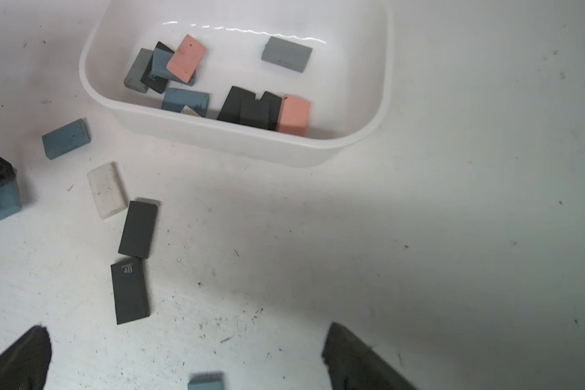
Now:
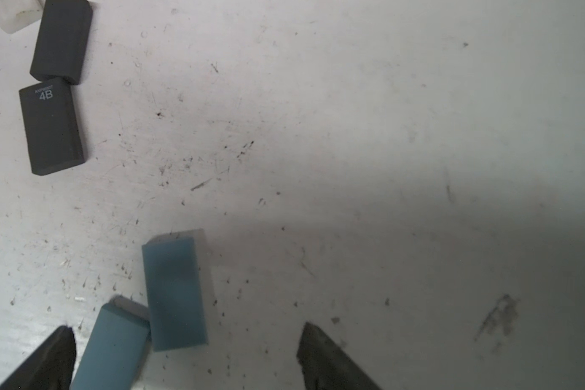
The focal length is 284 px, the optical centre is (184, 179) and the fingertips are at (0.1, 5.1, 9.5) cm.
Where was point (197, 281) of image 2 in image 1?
out of view
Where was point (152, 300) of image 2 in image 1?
out of view
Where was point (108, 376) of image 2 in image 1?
out of view
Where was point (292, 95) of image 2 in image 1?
[288, 276]
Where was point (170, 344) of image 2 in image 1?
out of view
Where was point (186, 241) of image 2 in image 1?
[217, 381]
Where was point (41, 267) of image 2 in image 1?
out of view
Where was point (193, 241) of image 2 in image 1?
[222, 382]
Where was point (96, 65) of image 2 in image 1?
[159, 245]
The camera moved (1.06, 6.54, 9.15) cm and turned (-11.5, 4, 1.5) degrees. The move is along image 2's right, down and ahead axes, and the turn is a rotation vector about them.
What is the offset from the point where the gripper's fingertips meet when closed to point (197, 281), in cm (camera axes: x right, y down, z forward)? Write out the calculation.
Same point in image 1: out of view, so can't triangulate
Depth by eye ≈ 13.2 cm
Right of the camera ≈ 0.6 cm
Down from the camera ≈ 4.4 cm
From the fingertips = (right, down, depth) − fingertips = (0.6, 4.4, 13.2) − (0.1, 5.1, 9.5) = (0.5, -0.7, 3.7) cm
Between the fingers? no
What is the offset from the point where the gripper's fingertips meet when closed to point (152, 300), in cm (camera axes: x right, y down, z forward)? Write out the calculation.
Same point in image 1: out of view, so can't triangulate
Depth by eye ≈ 13.1 cm
Right of the camera ≈ -1.5 cm
Down from the camera ≈ 5.2 cm
From the fingertips = (right, down, depth) − fingertips = (-1.5, 5.2, 13.1) − (0.1, 5.1, 9.5) = (-1.6, 0.1, 3.6) cm
Between the fingers? no
